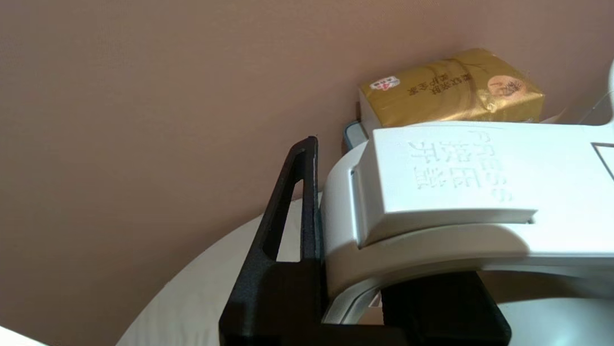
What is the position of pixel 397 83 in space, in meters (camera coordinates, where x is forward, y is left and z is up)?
(0.345, -0.086, 0.085)

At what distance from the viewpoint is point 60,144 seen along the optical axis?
0.353 m

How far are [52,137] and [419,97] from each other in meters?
0.340

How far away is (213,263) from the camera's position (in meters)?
0.476

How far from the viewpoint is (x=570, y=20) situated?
40.6 centimetres

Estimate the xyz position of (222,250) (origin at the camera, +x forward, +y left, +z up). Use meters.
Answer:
(0.489, 0.110, -0.102)

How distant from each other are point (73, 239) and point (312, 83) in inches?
13.59

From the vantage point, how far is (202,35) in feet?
1.029

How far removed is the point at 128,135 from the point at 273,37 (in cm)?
17.3

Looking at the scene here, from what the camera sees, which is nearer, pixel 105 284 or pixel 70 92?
pixel 70 92

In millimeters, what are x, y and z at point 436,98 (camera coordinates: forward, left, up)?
(319, -113, 65)

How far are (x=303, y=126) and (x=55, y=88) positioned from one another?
0.235 m

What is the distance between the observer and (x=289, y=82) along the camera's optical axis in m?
0.371

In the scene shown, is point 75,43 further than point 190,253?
No

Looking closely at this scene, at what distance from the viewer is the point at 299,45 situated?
0.345 m

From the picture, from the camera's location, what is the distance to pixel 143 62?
31.8 cm

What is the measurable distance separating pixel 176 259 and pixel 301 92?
31.3cm

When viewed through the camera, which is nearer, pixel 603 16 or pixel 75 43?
pixel 75 43

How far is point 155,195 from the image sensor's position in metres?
0.435

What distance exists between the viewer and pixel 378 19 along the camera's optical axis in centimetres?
34.6

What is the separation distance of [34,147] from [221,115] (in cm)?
17.5
